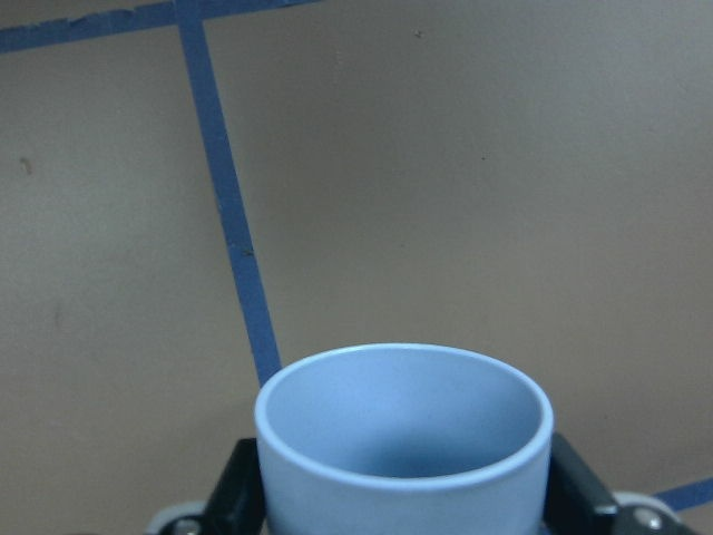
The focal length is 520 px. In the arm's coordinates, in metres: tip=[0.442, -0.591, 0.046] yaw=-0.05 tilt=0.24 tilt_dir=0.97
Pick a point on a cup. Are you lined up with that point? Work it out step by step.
Cup: at (387, 439)
Spot straight below the gripper: (397, 455)
Error right in the image: about 0.001 m
Error up in the image: about -0.002 m
Image right, in the arm's axes = (cos(yaw), sin(yaw)) = (cos(-0.05), sin(-0.05)) = (0.999, -0.050)
Image up, in the arm's axes = (-sin(yaw), cos(yaw)) = (0.050, 0.999)
Move = error right * image right + error up * image up = 0.001 * (0.999, -0.050) + (-0.002) * (0.050, 0.999) = (0.001, -0.002) m
Target = tip + move = (0.442, -0.591) + (0.001, -0.002) = (0.443, -0.593) m
Distance to move = sqrt(0.001^2 + (-0.002)^2) = 0.002 m
Lined up (within 0.02 m)? 0.002 < 0.02, so yes
